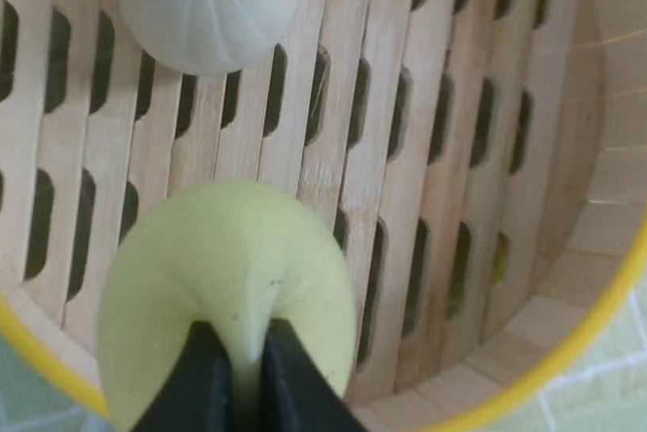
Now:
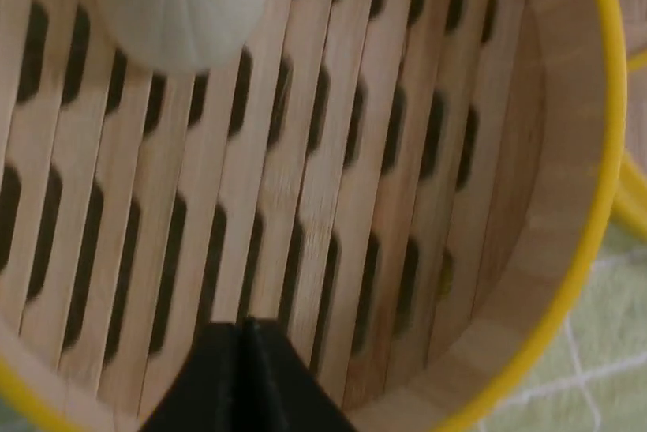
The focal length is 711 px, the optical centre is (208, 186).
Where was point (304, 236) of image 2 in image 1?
[348, 225]
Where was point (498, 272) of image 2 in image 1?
[564, 254]
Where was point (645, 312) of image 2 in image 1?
out of view
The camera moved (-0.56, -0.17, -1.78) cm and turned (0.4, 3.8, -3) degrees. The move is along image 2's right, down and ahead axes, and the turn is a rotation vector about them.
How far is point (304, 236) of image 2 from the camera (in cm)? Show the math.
Same point in image 1: (348, 225)
Lens distortion: small
Corrected for the turn = (348, 225) rotated by (-0.4, -3.8, 3) degrees = (297, 236)
Shift in x = 297 - 304 = -7 px, too small to triangulate
Depth by eye ~ 24.3 cm
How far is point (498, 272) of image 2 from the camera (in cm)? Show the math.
Same point in image 1: (564, 254)
Lens distortion: small
Corrected for the turn = (564, 254) rotated by (-0.4, -3.8, 3) degrees = (503, 274)
Shift in x = 503 - 498 = 5 px, too small to triangulate
Depth by eye ~ 24.6 cm
